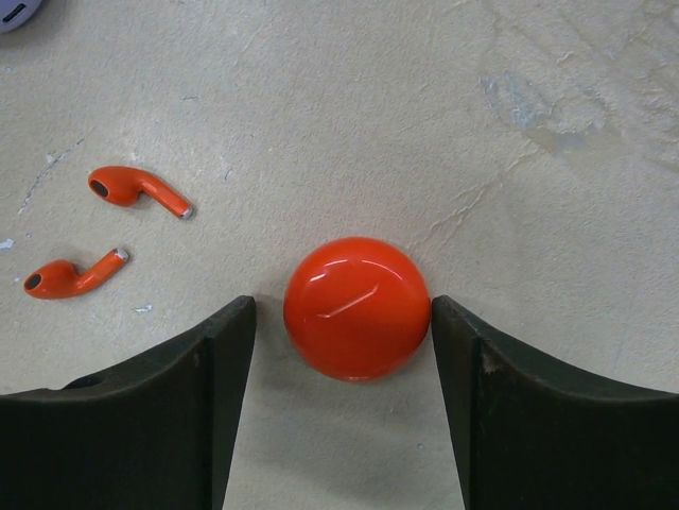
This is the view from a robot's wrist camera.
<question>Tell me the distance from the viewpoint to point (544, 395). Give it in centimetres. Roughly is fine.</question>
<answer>It's about 7 centimetres away.</answer>
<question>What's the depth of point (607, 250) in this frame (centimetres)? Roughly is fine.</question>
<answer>Roughly 15 centimetres from the viewpoint.</answer>
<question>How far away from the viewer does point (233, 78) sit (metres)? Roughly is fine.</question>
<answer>The depth is 0.14 metres.</answer>
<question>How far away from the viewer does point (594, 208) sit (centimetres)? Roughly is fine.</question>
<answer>Roughly 15 centimetres.</answer>
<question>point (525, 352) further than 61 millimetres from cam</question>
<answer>Yes.</answer>
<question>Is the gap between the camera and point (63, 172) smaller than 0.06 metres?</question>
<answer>No.</answer>
